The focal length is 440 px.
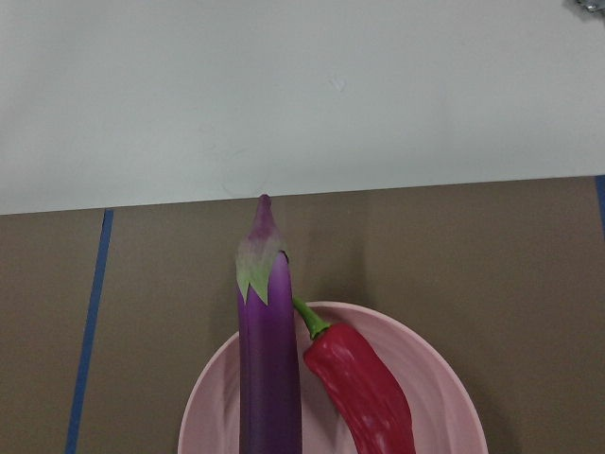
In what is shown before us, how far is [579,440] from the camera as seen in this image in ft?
0.869

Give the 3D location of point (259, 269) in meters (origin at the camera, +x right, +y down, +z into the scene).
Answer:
(-0.027, 0.025, 0.272)

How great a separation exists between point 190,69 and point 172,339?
364mm

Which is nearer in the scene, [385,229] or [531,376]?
[531,376]

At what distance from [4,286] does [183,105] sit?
28.3 centimetres

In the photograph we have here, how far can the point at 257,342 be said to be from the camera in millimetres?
274

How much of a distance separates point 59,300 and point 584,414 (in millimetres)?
415

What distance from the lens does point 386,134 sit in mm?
464

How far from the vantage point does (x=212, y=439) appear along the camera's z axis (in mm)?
312

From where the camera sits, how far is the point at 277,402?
27.0 centimetres

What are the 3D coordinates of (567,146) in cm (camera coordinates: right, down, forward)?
(24.9, -7.8, 41.0)

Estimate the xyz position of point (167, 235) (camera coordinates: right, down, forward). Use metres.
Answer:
(-0.118, 0.006, 0.383)

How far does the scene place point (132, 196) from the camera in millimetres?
529

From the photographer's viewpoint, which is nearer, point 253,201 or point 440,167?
point 253,201

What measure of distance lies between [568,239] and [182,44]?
50.8 centimetres

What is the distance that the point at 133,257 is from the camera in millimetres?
386

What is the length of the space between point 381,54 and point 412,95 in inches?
2.60

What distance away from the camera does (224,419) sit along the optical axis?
0.317m

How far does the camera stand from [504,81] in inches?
17.56

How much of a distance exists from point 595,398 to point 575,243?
0.099 meters

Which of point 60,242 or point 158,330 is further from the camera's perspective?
point 60,242

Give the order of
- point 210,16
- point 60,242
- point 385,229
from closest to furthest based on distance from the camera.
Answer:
1. point 385,229
2. point 60,242
3. point 210,16

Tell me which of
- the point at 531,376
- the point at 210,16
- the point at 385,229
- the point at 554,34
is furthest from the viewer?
the point at 210,16
